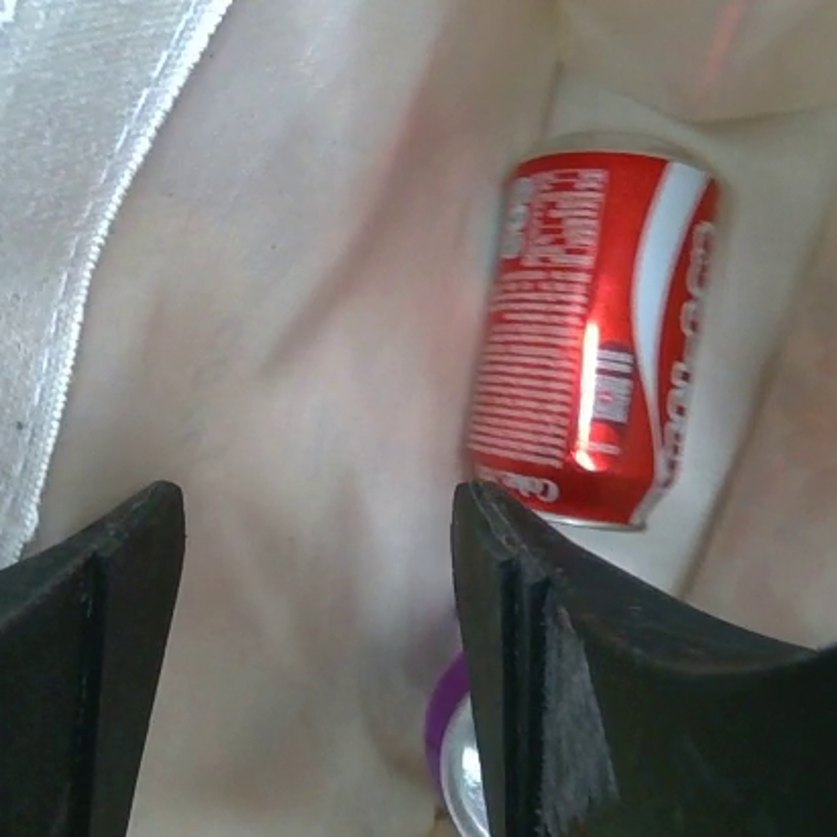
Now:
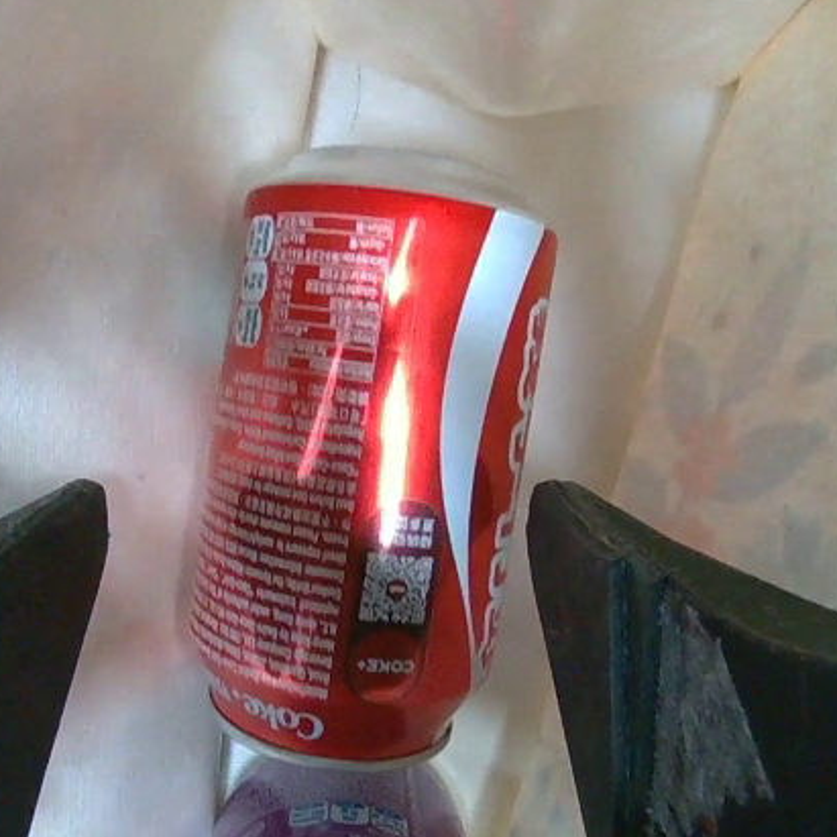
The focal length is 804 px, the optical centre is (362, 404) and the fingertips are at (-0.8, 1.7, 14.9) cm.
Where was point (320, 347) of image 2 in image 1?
[558, 249]
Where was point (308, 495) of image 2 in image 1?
[548, 339]
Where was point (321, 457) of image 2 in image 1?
[557, 315]
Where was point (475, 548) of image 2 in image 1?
[658, 380]
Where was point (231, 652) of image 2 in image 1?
[496, 443]
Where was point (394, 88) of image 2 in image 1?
[615, 100]
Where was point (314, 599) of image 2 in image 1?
[552, 403]
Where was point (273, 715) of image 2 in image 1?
[522, 484]
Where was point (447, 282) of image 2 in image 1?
[638, 205]
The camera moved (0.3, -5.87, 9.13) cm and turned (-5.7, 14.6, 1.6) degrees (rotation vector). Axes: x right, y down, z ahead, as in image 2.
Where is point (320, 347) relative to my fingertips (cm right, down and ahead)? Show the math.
Same point in image 1: (558, 249)
Lens distortion: small
Without the rotation = (558, 249) rotated by (5.7, -14.6, -1.6) degrees = (346, 167)
Disparity in y = 167 - 347 = -180 px
Pixels from centre = 167 - 404 = -237 px
Depth = (focal length × move down - pixels from centre × move ahead) / disparity = (804 × (-5.87) - (-237) × 9.13) / (-180) = (-4719.48 - (-2163.81)) / (-180) = -2555.67 / (-180) = 14.2 cm
Right of the camera = (x - centre x) × depth / focal length = (320 - 362) × 14.2 / 804 = -0.7 cm
Down from the camera = (y - centre y) × depth / focal length = (347 - 404) × 14.2 / 804 = -1.0 cm
From the fingertips = (right, down, depth) - fingertips = (-0.7, -1.0, 14.2) - (-0.8, 1.7, 14.9) = (0.1, -2.7, -0.7) cm
If I closed now, would that point be between the fingertips? no
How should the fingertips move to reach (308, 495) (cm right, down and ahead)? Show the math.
Same point in image 1: (548, 339)
Lens distortion: small
Without the rotation = (548, 339) rotated by (5.7, -14.6, -1.6) degrees = (338, 258)
Disparity in y = 258 - 495 = -237 px
Pixels from centre = 258 - 404 = -146 px
Depth = (focal length × move down - pixels from centre × move ahead) / disparity = (804 × (-5.87) - (-146) × 9.13) / (-237) = (-4719.48 - (-1332.98)) / (-237) = -3386.5 / (-237) = 14.3 cm
Right of the camera = (x - centre x) × depth / focal length = (308 - 362) × 14.3 / 804 = -1.0 cm
Down from the camera = (y - centre y) × depth / focal length = (495 - 404) × 14.3 / 804 = 1.6 cm
From the fingertips = (right, down, depth) - fingertips = (-1.0, 1.6, 14.3) - (-0.8, 1.7, 14.9) = (-0.2, -0.1, -0.6) cm
If I closed now, would that point be between the fingertips? yes
